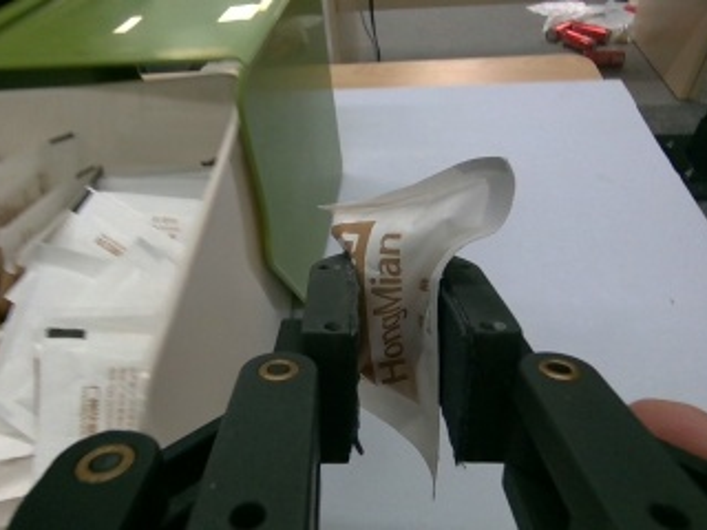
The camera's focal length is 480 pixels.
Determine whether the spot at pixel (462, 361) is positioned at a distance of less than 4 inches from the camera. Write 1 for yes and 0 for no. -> 1
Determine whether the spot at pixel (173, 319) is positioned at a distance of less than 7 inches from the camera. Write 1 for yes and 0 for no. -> 1
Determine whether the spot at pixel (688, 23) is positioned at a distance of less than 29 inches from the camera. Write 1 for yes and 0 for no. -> 0
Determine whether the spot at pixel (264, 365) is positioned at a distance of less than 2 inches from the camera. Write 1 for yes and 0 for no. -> 0
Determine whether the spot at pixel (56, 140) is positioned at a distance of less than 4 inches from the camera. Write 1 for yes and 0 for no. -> 0
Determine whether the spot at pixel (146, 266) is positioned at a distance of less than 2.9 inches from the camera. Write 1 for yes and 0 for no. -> 0
